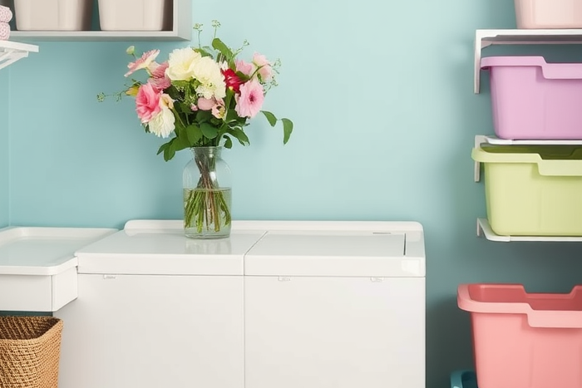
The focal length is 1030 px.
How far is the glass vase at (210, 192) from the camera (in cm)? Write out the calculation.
Edge pixels: (207, 146), (207, 238)
Real size ≈ 26.6 cm
Apparent size = 238 - 146 = 92 px
Depth = focal length × real size / apparent size = 1030 × 26.6 / 92 = 297.8 cm
